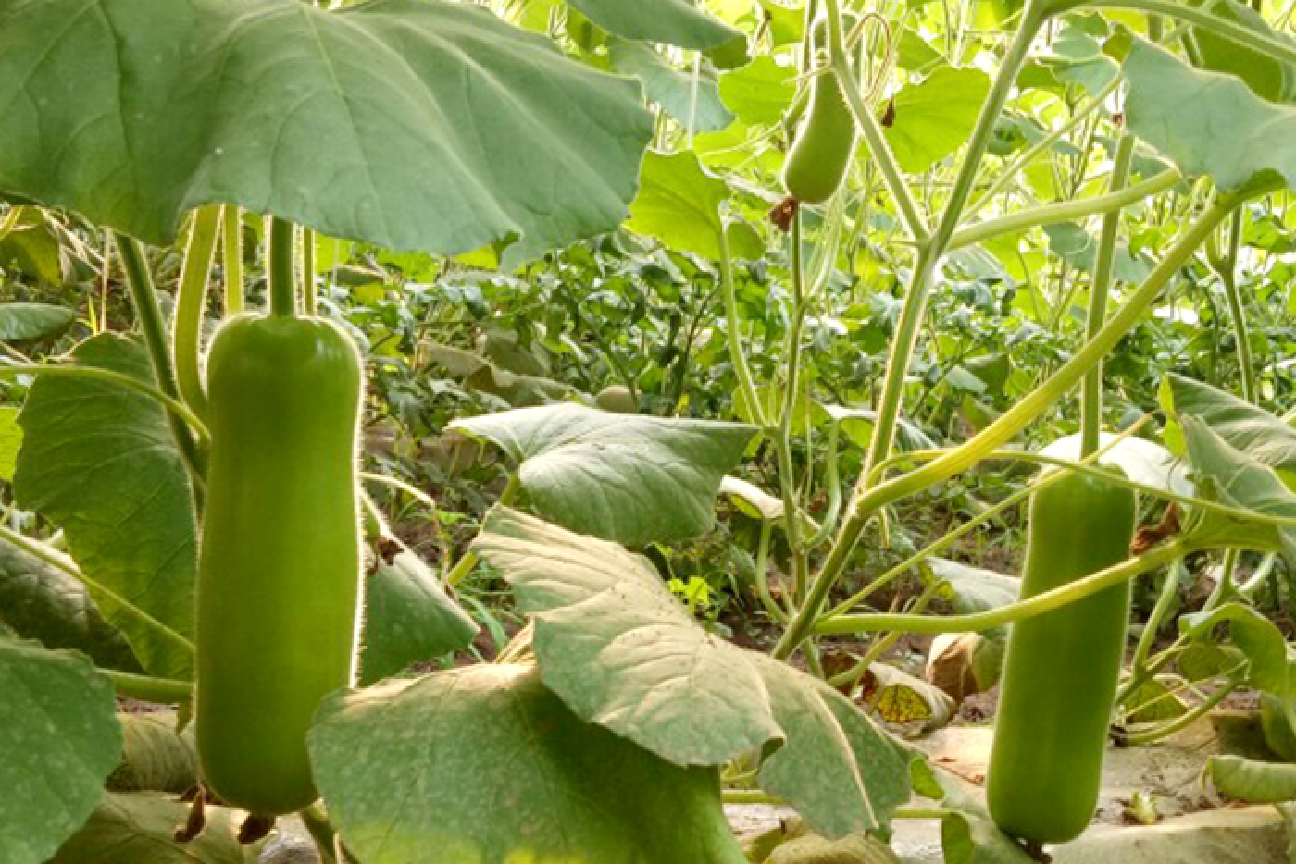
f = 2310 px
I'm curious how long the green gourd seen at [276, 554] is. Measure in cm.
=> 24.7
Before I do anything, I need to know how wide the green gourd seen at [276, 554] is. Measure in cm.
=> 7.9
